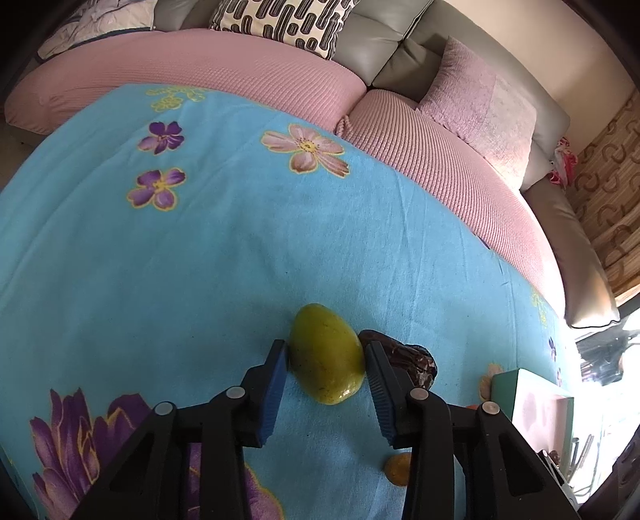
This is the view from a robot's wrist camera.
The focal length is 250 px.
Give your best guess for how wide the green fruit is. 3.6 centimeters
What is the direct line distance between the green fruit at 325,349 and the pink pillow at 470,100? 70.6 centimeters
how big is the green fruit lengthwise 5.1 centimeters
